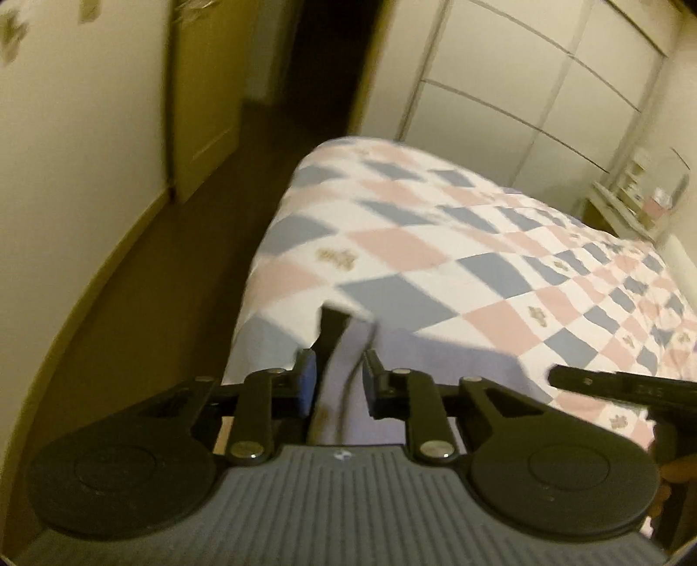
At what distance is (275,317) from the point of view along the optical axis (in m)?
0.498

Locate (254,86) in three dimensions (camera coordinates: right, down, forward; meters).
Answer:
(-0.863, -1.847, 2.665)

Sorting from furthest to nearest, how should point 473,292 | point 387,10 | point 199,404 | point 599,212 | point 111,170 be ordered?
point 599,212, point 387,10, point 111,170, point 473,292, point 199,404

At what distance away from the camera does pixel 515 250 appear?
845 mm

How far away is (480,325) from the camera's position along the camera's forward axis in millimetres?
582

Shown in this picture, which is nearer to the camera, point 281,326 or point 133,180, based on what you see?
point 281,326

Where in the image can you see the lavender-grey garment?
[349,392]

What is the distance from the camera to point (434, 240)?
695 mm

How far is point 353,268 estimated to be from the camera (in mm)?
601

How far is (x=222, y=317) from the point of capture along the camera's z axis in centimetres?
113.6

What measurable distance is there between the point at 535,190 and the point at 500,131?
54.5cm

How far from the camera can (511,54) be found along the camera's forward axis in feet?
4.612

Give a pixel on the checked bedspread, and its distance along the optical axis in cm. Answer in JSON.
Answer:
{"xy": [458, 244], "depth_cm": 70.2}

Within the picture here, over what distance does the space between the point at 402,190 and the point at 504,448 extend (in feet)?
2.876

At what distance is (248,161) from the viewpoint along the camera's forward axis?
1.957 metres

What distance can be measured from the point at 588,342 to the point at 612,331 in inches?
7.59

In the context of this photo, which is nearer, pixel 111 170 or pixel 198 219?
pixel 111 170

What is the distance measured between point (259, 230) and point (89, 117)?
95.3 cm

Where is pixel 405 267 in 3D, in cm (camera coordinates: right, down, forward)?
(12.0, -2.3, 63.0)
